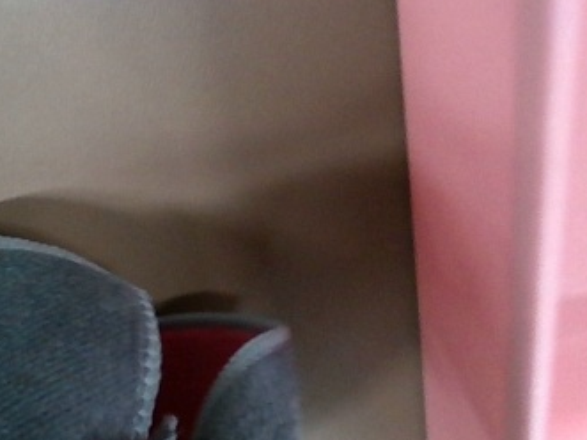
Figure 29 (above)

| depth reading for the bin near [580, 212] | 0.240 m |
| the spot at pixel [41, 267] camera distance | 0.191 m |
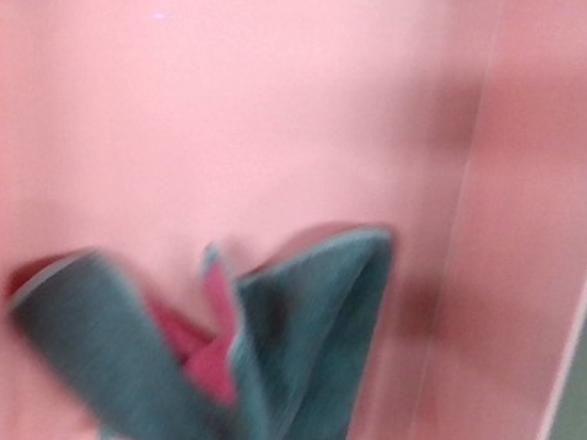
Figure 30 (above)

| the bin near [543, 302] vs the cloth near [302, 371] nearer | the bin |
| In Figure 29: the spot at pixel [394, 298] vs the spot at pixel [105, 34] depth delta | 0.063 m |
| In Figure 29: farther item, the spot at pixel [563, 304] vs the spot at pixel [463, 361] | the spot at pixel [563, 304] |
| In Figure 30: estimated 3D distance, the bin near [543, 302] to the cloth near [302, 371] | 0.117 m |
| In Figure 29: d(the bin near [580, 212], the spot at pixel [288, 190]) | 0.098 m |
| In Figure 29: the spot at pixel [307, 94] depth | 0.202 m |
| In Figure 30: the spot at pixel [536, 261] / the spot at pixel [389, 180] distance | 0.085 m |
